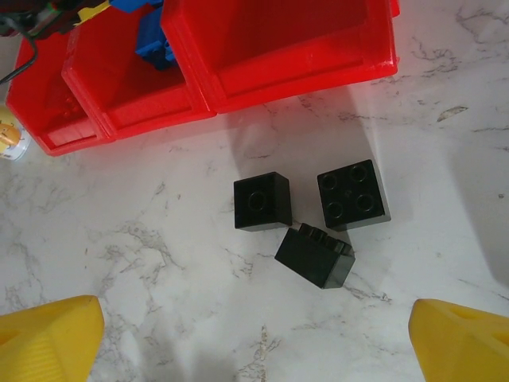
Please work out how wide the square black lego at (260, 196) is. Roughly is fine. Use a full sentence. The square black lego at (260, 196) measures 4 cm across.
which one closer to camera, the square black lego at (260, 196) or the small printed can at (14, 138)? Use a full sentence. Of the square black lego at (260, 196) and the small printed can at (14, 138), the camera is closer to the square black lego.
